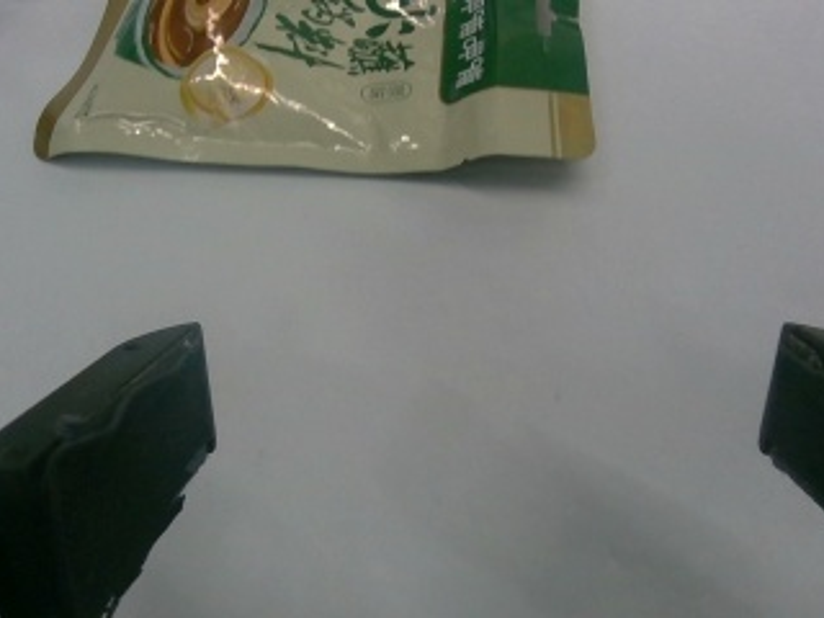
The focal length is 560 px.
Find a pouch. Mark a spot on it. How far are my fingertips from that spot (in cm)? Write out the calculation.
Where the fingertips would meet: at (481, 341), depth ≈ 11.2 cm
Pouch: at (333, 78), depth ≈ 18.8 cm
Ahead = object depth - fingertip depth = 18.8 - 11.2 = 7.6 cm
Right of the fingertips ≈ -4.4 cm
Down from the fingertips ≈ -8.4 cm
Distance = √(ahead² + right² + down²) = √(7.6² + (-4.4)² + (-8.4)²) = 12.2 cm
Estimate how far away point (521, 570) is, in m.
0.123
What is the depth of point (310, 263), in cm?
16.1
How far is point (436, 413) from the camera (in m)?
0.140
